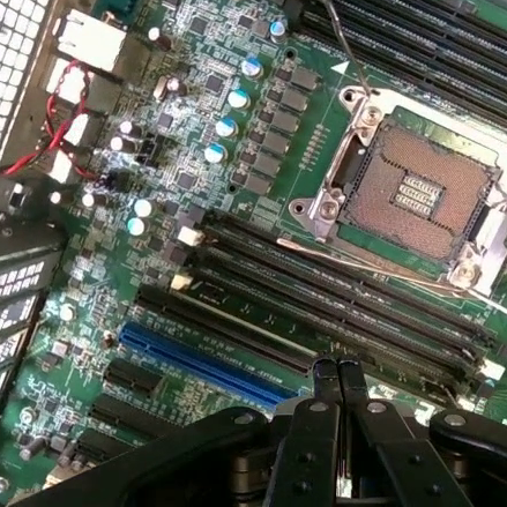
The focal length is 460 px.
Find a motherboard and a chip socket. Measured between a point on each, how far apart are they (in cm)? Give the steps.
Motherboard: pixel (282, 213), depth ≈ 21.3 cm
Chip socket: pixel (417, 194), depth ≈ 21.0 cm
Gap across the image ≈ 6.3 cm
Depth gap = 21.3 - 21.0 = 0.3 cm
Straight-line distance = sqrt(gap across the image^2 + depth gap^2) = sqrt(6.3^2 + 0.3^2) = 6.3 cm
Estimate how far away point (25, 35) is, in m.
0.16
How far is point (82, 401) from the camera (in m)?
0.23
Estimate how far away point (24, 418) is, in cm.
22.6
